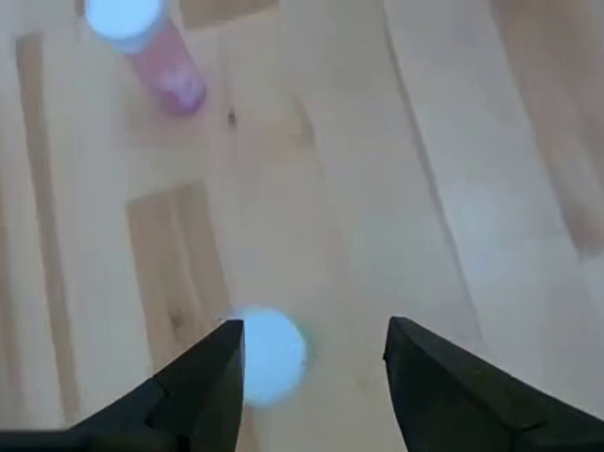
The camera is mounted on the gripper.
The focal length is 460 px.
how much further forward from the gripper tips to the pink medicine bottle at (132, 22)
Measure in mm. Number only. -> 76
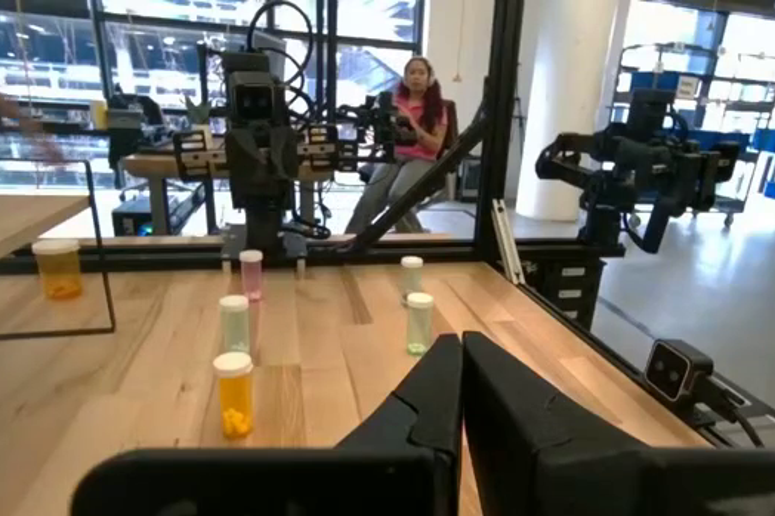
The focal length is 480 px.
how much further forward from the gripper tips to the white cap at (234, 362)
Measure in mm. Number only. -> 209
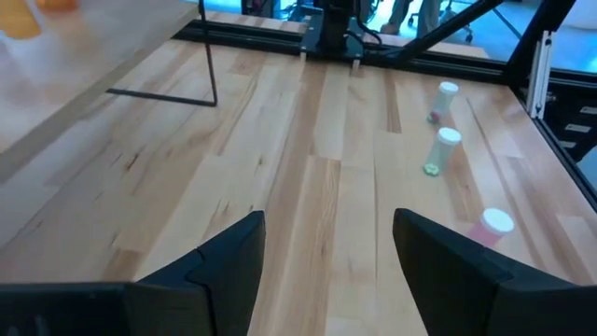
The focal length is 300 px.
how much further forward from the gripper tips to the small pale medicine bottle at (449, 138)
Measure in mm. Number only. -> 253
